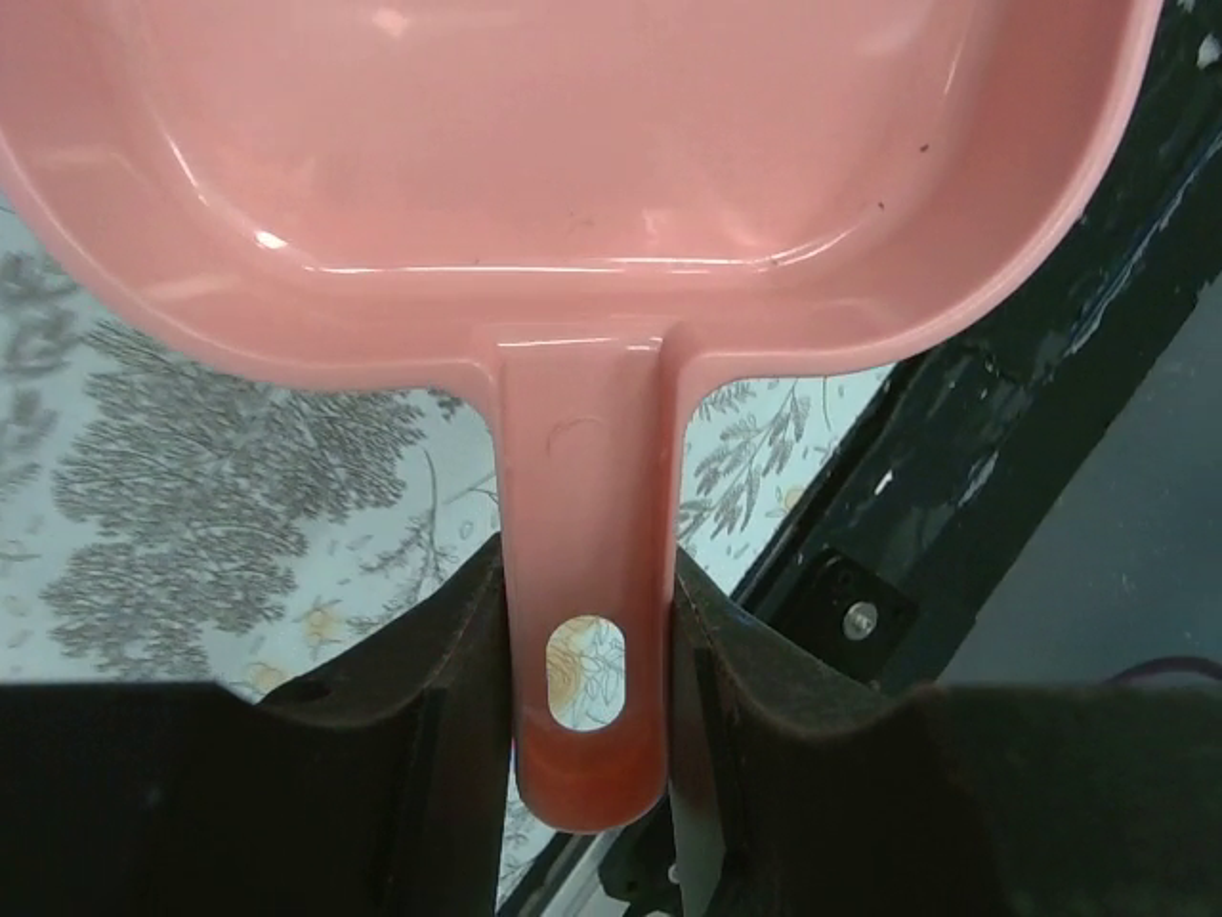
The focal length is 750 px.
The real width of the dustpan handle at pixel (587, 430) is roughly 0.025 m.
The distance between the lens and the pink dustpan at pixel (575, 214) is 0.117 m.
